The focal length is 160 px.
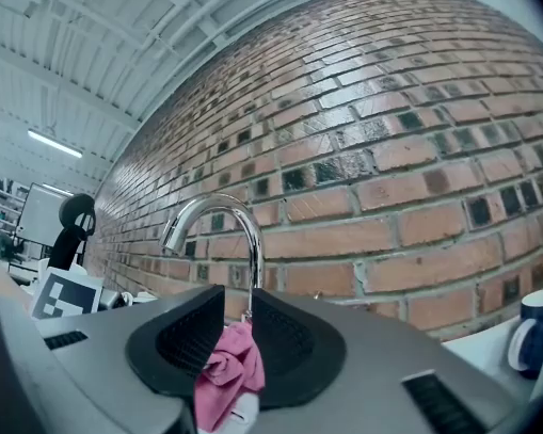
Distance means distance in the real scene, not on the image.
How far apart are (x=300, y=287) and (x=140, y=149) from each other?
1.50m

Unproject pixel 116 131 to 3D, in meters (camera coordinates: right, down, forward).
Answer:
(-2.369, -1.349, 1.600)

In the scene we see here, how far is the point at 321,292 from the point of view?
0.807ft

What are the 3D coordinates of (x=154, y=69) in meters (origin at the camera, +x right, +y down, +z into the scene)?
(-1.193, -1.613, 1.040)

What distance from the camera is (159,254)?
46.7 centimetres

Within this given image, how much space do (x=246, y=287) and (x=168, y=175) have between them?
57.0cm

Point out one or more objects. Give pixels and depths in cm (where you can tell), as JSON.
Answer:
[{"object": "cloth", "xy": [228, 370]}, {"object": "faucet", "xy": [256, 254], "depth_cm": 22.4}]

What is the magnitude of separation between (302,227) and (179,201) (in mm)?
416

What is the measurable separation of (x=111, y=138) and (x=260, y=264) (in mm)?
3269

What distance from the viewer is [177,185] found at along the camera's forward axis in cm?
51.8

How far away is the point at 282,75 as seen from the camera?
1.378 ft

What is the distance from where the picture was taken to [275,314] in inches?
3.28

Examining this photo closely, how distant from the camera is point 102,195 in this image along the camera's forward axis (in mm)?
1629

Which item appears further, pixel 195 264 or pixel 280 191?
pixel 195 264

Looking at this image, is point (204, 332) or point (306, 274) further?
point (306, 274)

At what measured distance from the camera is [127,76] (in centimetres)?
96.6

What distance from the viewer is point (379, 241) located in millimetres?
229

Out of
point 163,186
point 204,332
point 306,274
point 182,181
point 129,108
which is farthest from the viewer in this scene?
point 129,108
